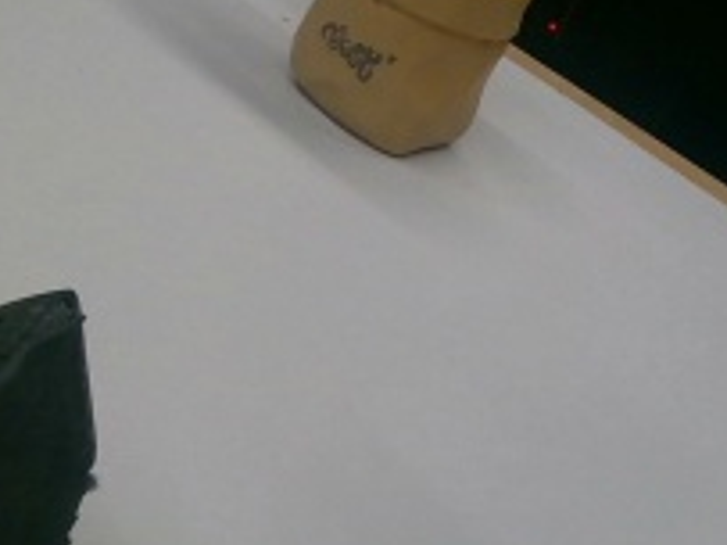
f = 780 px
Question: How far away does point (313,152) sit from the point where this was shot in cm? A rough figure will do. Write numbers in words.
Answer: Thirty-one centimetres.

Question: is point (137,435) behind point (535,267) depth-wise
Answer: No.

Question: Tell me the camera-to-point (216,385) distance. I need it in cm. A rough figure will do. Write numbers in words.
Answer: Twenty centimetres.

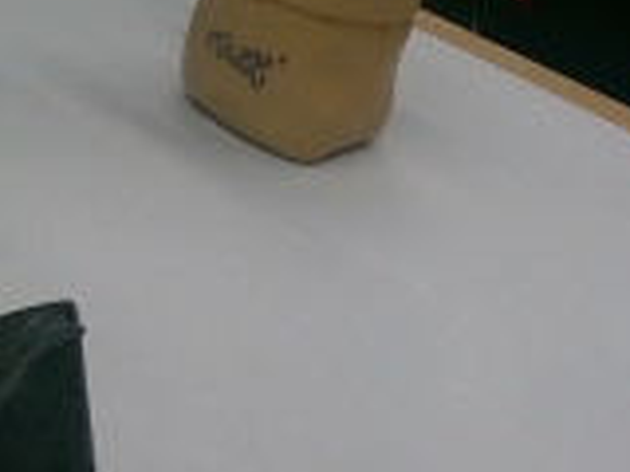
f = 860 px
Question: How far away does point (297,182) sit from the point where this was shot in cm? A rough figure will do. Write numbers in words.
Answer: Thirty-two centimetres.

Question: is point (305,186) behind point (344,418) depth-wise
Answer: Yes.

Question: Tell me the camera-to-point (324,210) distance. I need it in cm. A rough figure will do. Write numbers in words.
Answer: Thirty-one centimetres.

